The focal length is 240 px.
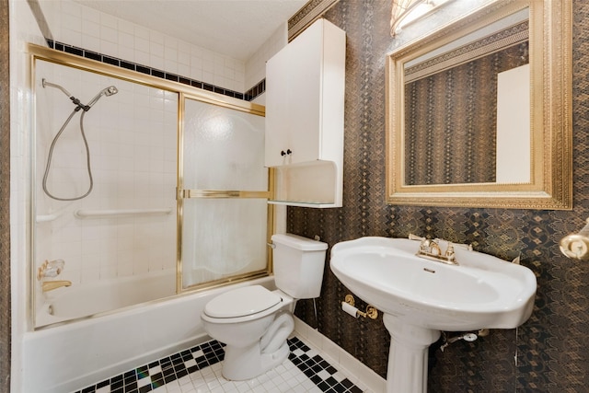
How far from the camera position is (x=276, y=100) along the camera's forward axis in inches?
63.8

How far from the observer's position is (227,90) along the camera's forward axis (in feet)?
7.69

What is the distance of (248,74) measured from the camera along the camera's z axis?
7.72 ft

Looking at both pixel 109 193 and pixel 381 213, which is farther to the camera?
pixel 109 193

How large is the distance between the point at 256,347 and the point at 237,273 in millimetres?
585

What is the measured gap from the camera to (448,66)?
1009 mm

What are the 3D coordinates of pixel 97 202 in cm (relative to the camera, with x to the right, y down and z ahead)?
(-154, 4, 185)

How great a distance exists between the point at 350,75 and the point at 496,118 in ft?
2.58

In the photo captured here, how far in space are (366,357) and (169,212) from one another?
6.13ft

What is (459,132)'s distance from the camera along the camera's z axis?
3.18 feet

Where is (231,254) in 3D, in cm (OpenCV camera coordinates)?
(-48, 45, 182)

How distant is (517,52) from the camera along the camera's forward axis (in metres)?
0.83

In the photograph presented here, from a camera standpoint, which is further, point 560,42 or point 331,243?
point 331,243

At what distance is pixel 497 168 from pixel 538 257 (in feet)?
1.03

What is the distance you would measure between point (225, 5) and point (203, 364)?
2361 millimetres

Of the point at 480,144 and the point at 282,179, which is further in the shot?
the point at 282,179

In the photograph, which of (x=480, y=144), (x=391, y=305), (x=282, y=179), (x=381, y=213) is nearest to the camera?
(x=391, y=305)

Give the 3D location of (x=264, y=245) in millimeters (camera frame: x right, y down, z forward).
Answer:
(-248, 405, 1963)

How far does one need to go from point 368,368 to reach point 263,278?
940mm

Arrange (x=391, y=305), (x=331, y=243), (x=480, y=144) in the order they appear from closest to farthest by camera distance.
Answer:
1. (x=391, y=305)
2. (x=480, y=144)
3. (x=331, y=243)

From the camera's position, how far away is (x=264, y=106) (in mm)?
1917

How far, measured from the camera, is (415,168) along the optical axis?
3.61 feet

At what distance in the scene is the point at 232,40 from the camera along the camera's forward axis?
80.7 inches
